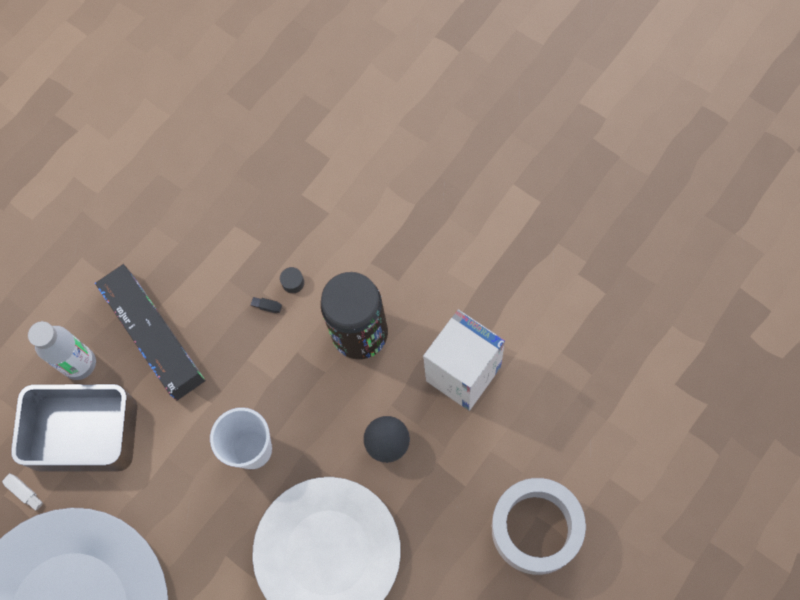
1. Distance of the jar near (354,315) from camera < 0.7 m? Yes or no?
no
2. Please tell me the depth of pixel (243,461) as seen from the camera. Use a full sentence.
The estimated depth of pixel (243,461) from the camera is 1.30 m.
3. Give me the direct distance from pixel (213,444) to the cap near (292,280). Use a full sentence.
distance from pixel (213,444) to the cap near (292,280) is roughly 0.25 m
4. Give me the depth of the bottle near (62,350). Use a full sentence.
From the lens, the bottle near (62,350) is about 1.26 m away.
5. Range to the cap near (292,280)? Use a full sentence.
The camera's distance to the cap near (292,280) comes out to 1.35 m.
6. Tell me the distance from the viewpoint to pixel (524,497). Use a full sentence.
Seen from the camera, pixel (524,497) lies at a depth of 1.25 m.
7. Determine whether pixel (576,139) is located at a distance greater than 2 m from the camera. Yes or no?
no
8. From this vantage point, how far off is pixel (374,546)? Use a full sentence.
Measured from the camera, pixel (374,546) is 1.25 m away.
